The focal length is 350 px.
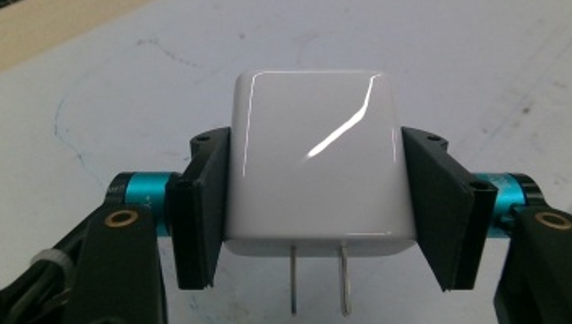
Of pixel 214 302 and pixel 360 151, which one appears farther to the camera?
pixel 214 302

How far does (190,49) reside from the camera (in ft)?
0.666

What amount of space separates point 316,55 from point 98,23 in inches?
5.41

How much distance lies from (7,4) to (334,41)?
1410mm

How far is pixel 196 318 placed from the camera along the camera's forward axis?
0.433ft

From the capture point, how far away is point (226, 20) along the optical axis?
0.711 ft

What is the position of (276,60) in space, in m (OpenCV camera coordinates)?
(-0.006, -0.058, 0.200)

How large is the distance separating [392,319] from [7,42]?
0.263 metres

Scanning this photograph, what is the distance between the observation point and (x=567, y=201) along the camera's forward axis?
16.1 cm

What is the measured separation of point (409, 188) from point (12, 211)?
0.531ft

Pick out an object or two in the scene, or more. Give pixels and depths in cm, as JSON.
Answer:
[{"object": "white plug adapter", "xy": [313, 162], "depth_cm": 9.7}]

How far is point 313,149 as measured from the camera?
0.098m

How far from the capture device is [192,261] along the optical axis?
0.079m

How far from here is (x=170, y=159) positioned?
166mm

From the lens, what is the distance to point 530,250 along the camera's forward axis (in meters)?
0.065

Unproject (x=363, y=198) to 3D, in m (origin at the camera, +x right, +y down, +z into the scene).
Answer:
(0.020, 0.009, 0.093)

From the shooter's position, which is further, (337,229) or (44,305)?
(337,229)

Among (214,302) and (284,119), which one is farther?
(214,302)
